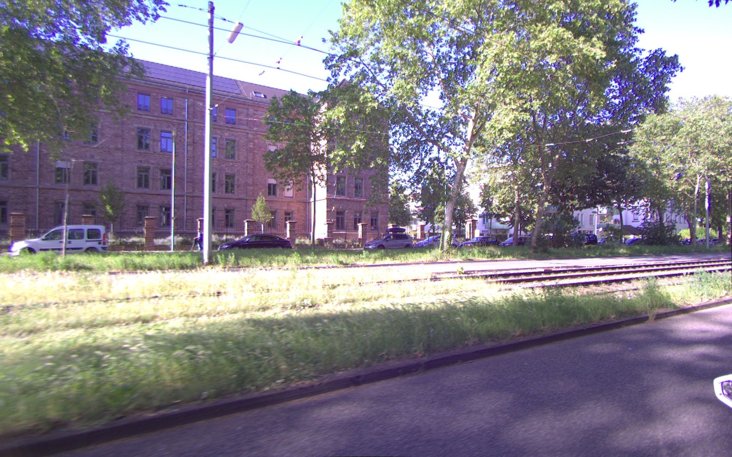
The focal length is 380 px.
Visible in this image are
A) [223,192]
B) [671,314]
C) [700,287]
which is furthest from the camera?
[223,192]

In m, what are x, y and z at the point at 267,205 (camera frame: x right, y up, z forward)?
(-10.60, 2.61, 39.05)

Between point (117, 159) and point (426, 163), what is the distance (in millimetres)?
30599

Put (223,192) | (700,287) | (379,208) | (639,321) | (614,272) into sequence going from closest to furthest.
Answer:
(639,321)
(700,287)
(614,272)
(223,192)
(379,208)

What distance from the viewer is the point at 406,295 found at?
25.4ft

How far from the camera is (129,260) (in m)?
15.5

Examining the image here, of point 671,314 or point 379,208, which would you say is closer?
point 671,314

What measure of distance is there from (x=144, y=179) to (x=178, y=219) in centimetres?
889

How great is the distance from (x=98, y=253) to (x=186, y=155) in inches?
983

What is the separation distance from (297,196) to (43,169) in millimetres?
24310

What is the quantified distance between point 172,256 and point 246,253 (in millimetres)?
3455

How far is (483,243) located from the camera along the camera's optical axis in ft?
91.1

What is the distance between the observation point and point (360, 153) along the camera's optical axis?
84.4 ft

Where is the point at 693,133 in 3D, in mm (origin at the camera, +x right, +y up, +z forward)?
(37880, 10949, 43752)

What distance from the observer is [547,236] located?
3621 centimetres

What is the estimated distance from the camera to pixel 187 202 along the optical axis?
40242mm

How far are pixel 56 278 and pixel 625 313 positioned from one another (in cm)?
1192

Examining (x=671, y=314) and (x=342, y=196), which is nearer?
(x=671, y=314)

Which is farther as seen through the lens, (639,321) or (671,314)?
(671,314)

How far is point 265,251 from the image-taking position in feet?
61.8

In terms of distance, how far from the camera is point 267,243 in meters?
24.0

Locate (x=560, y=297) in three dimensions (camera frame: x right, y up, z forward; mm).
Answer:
(3084, -1024, 6044)

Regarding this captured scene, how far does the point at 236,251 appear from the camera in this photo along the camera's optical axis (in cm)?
1898
